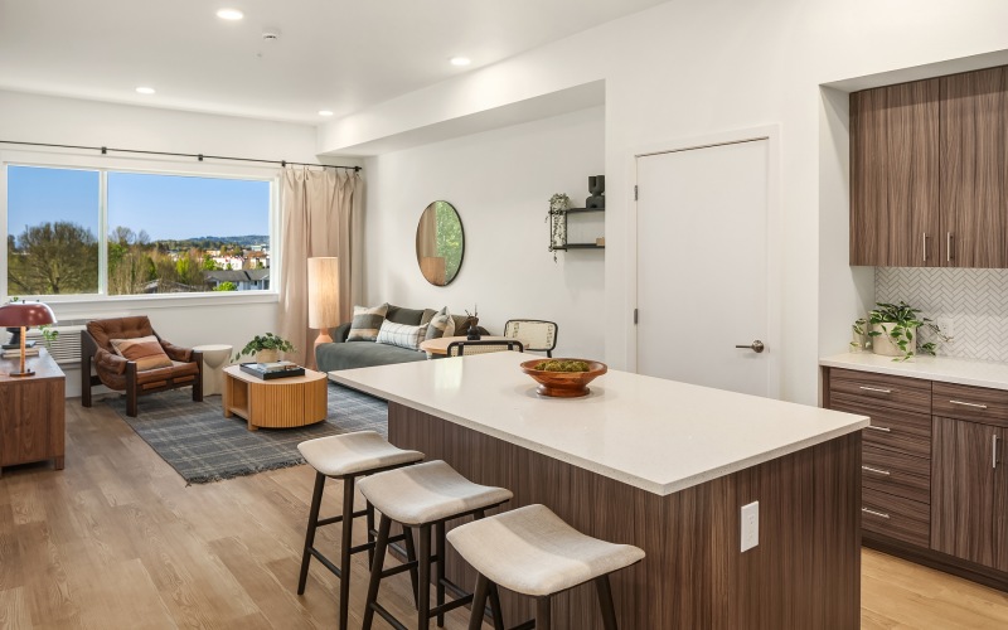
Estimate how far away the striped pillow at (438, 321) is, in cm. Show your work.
Edge pixels: (446, 306), (446, 337)
Physical size: about 26.6 cm
Apparent size = 337 - 306 = 31 px
Focal length: about 730 px
Depth = focal length * physical size / apparent size = 730 * 26.6 / 31 = 626.4 cm
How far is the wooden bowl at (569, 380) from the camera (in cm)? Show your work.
Edge pixels: (521, 367), (607, 367)
Physical size: about 30.2 cm
Apparent size = 607 - 521 = 86 px
Depth = focal length * physical size / apparent size = 730 * 30.2 / 86 = 256.3 cm
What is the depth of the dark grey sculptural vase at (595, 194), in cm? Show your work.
Edge pixels: (595, 175), (595, 209)
Physical size: about 23.8 cm
Apparent size = 209 - 175 = 34 px
Depth = focal length * physical size / apparent size = 730 * 23.8 / 34 = 511.0 cm
